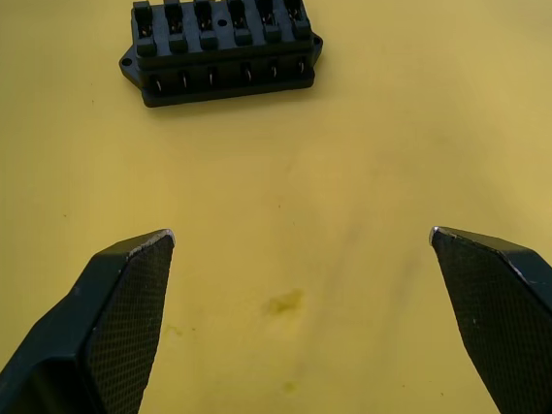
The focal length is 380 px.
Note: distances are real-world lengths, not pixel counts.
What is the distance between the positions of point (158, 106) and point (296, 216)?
95 mm

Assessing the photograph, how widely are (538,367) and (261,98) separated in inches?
6.92

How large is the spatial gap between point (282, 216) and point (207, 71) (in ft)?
0.284

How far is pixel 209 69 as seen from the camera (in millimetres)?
195

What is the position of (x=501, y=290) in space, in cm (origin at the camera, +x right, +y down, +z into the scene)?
(4.4, 1.6, 7.4)

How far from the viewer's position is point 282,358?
0.158 m

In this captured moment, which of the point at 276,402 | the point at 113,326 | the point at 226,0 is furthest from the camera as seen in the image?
the point at 226,0

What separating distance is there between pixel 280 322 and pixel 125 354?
4.05 inches

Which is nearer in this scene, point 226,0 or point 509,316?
point 509,316

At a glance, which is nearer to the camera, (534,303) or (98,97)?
(534,303)

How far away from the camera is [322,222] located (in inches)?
7.18

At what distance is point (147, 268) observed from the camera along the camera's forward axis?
3.25 inches

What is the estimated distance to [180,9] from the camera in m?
0.193

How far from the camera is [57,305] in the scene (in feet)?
0.204

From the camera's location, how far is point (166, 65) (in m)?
0.190

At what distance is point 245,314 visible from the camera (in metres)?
0.164

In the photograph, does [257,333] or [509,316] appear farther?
[257,333]

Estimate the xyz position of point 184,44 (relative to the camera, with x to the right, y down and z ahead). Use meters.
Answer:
(-0.045, -0.080, 0.185)

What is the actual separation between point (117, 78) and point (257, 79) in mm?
77

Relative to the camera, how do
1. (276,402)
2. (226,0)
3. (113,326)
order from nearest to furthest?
(113,326) → (276,402) → (226,0)

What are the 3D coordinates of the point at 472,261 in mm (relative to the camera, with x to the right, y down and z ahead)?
(44, 12, 85)

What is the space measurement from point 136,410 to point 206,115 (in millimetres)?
156

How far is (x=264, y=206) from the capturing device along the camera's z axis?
183mm
